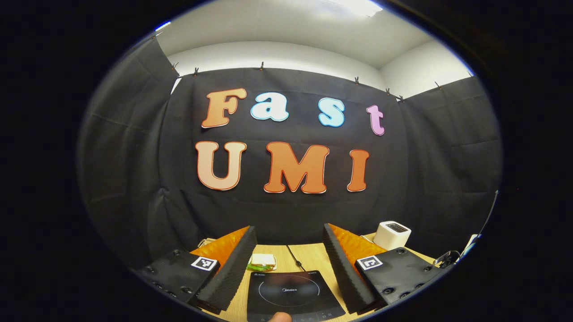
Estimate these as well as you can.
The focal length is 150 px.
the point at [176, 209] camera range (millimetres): 632
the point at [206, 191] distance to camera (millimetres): 726
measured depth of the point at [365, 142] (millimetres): 860
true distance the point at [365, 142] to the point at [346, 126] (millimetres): 184
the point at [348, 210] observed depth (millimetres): 820
